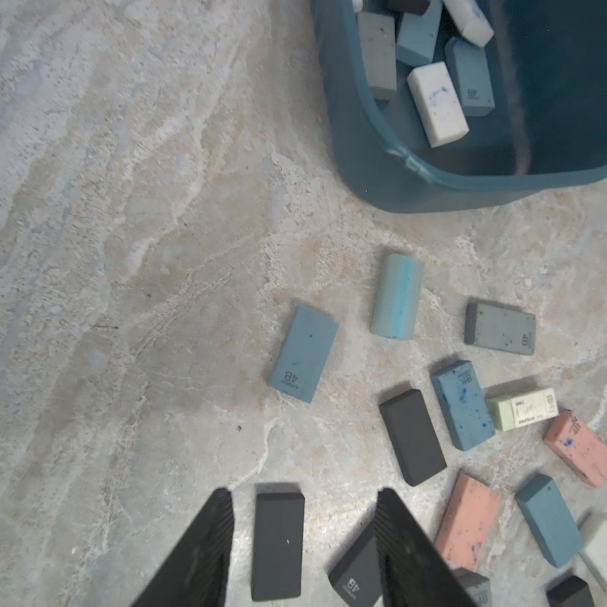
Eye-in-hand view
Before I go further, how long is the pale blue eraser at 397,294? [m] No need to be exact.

0.04 m

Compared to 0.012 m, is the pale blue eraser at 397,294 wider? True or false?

True

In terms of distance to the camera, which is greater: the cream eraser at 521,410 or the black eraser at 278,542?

The cream eraser

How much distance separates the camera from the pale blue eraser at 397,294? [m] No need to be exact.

0.19 m

